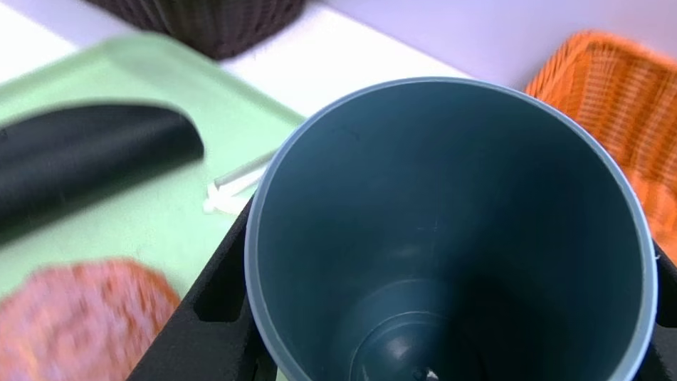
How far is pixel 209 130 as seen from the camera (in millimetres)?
335

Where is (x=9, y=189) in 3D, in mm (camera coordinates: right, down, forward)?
(-161, 0, 244)

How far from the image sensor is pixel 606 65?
1.072 ft

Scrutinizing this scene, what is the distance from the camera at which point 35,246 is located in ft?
0.86

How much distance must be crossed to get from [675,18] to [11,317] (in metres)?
0.41

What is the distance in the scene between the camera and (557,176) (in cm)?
8.9

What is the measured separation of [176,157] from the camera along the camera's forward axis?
29.3 centimetres

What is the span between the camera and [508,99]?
0.288ft

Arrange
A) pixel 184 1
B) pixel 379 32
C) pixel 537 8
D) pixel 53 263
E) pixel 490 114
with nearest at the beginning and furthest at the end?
1. pixel 490 114
2. pixel 53 263
3. pixel 184 1
4. pixel 537 8
5. pixel 379 32

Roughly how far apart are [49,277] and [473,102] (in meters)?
0.18

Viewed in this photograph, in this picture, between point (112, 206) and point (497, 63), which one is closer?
point (112, 206)

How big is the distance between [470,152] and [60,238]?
245mm

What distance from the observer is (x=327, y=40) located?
17.39 inches

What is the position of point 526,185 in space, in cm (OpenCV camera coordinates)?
(4.1, -0.1, 9.8)

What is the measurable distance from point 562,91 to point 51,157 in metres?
0.31

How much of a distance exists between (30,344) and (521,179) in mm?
176

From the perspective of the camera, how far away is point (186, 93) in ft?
1.18

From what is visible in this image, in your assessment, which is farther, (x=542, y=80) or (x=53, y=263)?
(x=542, y=80)

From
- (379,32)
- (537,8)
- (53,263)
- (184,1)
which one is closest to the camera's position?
(53,263)

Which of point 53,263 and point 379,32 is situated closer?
point 53,263

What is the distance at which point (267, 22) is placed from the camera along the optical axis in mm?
402

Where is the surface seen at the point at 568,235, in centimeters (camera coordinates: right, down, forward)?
(4.8, 0.9, 9.1)

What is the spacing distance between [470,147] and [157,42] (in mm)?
343
